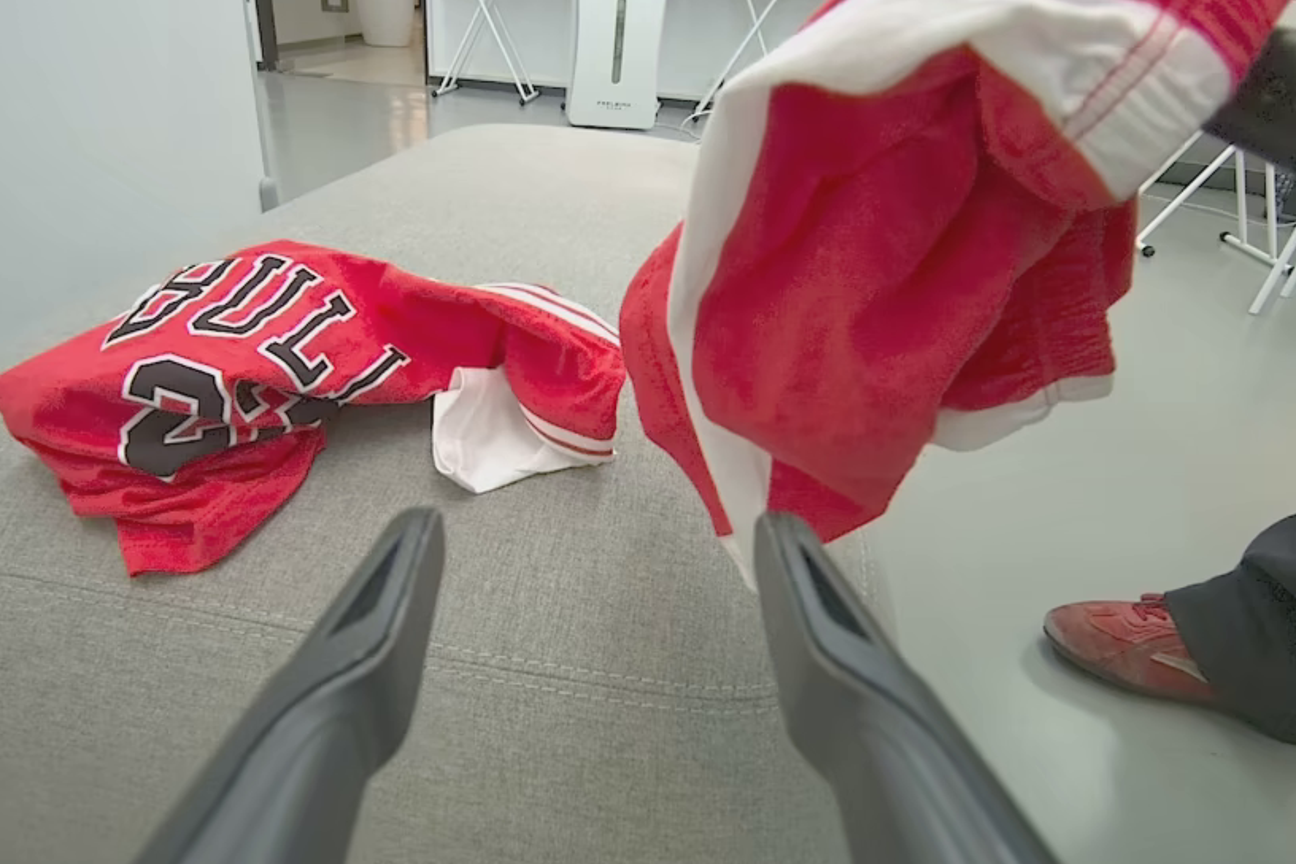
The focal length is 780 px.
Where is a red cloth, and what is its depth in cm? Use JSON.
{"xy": [175, 404], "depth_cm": 29.7}
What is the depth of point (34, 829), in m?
0.341
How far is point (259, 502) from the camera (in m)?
0.319
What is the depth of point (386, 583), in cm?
9.1
